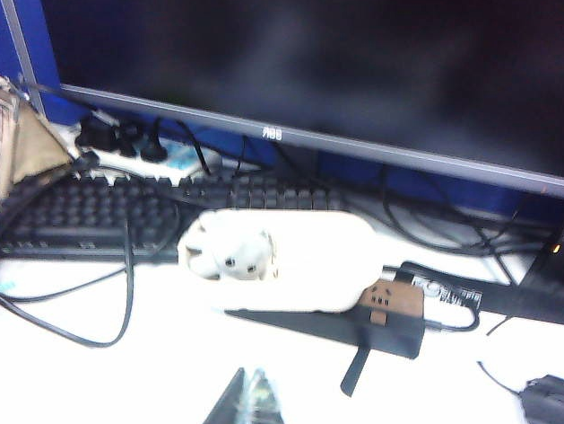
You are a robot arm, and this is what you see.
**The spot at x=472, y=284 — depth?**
around 18.2 inches

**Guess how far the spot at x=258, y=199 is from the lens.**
around 20.4 inches

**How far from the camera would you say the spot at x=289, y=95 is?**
around 17.5 inches

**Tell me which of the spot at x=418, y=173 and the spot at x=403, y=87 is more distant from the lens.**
the spot at x=418, y=173

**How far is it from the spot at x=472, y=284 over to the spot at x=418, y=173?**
around 7.8 inches

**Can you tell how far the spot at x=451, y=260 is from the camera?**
around 20.0 inches

